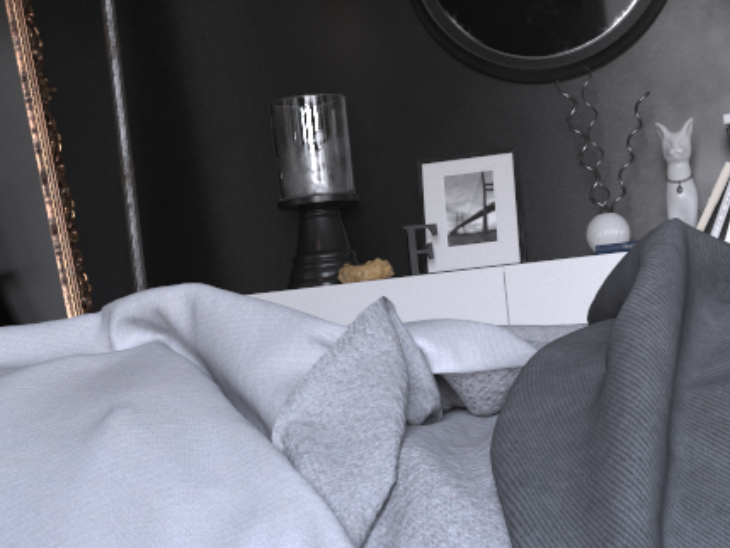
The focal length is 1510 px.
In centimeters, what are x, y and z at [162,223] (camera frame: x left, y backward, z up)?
(70, -529, 17)

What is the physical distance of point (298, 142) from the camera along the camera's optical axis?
4.87 meters

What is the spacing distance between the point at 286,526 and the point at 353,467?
10cm

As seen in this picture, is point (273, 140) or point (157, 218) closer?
point (273, 140)

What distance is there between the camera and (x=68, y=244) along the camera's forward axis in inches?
182

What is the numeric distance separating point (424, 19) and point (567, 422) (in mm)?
3946

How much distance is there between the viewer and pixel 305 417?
1310 mm

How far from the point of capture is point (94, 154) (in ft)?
17.3

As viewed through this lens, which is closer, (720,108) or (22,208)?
(22,208)

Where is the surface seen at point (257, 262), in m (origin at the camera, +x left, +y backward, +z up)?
(0.37, -5.21, 0.04)

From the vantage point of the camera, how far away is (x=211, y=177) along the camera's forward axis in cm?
525

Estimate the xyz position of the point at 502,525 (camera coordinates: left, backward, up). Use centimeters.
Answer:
(-10, -114, -19)

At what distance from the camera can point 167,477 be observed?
124 centimetres

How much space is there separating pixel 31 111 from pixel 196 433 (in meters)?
3.49

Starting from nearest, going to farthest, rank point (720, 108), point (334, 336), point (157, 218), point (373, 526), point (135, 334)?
point (373, 526) → point (334, 336) → point (135, 334) → point (720, 108) → point (157, 218)

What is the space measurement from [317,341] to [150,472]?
0.23 m

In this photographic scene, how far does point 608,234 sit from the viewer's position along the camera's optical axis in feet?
15.0

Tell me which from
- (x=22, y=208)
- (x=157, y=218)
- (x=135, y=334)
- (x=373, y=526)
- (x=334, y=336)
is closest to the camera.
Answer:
(x=373, y=526)

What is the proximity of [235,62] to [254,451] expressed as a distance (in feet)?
13.4

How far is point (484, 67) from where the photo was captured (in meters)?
4.99

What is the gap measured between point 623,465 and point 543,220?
3.94 m

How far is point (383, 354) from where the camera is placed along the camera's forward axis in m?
1.39
